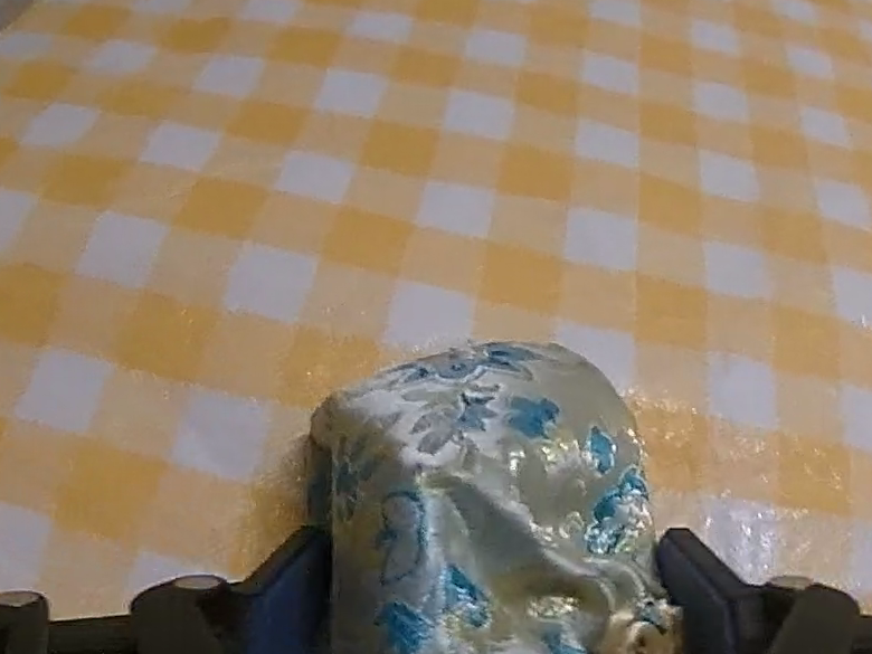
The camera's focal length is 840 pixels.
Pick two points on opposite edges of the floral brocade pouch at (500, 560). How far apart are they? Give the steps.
Actual size: about 5.1 cm
Edges: (332, 577), (654, 546)
Apparent size = sqrt((654 - 332)^2 + (577 - 546)^2) = 323 px
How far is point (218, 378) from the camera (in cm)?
17.9
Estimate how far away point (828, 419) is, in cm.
20.0
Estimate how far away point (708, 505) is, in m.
0.183
